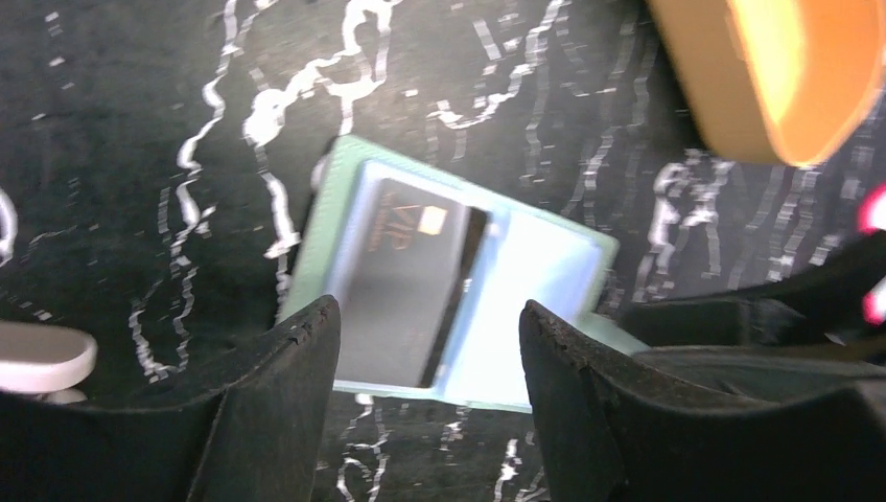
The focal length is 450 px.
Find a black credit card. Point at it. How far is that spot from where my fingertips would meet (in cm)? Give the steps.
Where the fingertips would meet: at (427, 309), depth: about 14.9 cm
Black credit card: at (407, 276), depth: about 19.6 cm
Forward = object depth - fingertip depth = 19.6 - 14.9 = 4.7 cm
Right of the fingertips: about -0.9 cm
Down from the fingertips: about -0.9 cm
Distance = sqrt(forward^2 + right^2 + down^2) = sqrt(4.7^2 + (-0.9)^2 + (-0.9)^2) = 4.9 cm
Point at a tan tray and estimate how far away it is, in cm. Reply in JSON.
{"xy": [776, 60], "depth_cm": 26.3}
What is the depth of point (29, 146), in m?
0.138
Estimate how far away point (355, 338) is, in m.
0.195
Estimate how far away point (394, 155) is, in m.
0.186
